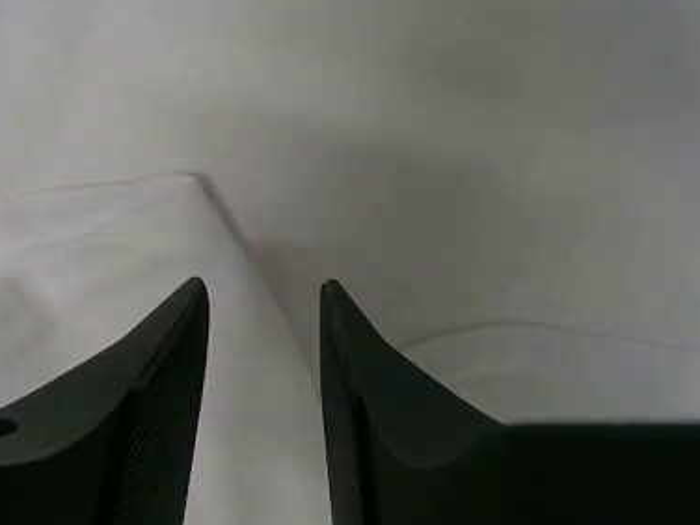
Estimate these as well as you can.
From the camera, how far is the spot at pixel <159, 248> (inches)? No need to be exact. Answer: I'd say 7 inches.
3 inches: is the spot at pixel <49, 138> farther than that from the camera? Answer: yes
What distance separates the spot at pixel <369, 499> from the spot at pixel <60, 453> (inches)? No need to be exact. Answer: Roughly 1 inch in a straight line.
